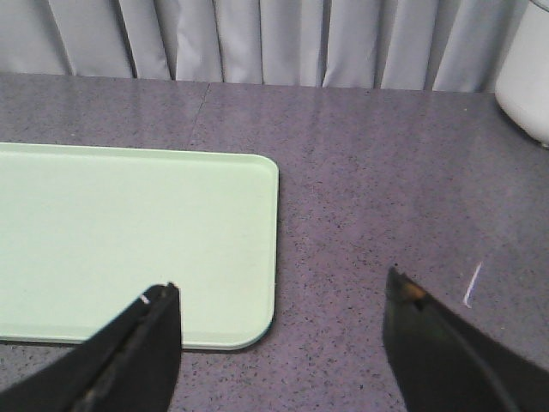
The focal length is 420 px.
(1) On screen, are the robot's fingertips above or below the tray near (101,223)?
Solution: In the image, the robot's fingertips are below the tray near (101,223).
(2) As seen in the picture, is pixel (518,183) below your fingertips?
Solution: No.
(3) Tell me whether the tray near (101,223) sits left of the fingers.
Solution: Yes.
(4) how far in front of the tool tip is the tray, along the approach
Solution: 288mm along the approach axis.
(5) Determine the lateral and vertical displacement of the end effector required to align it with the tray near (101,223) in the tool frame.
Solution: It's 175mm left and 104mm down.
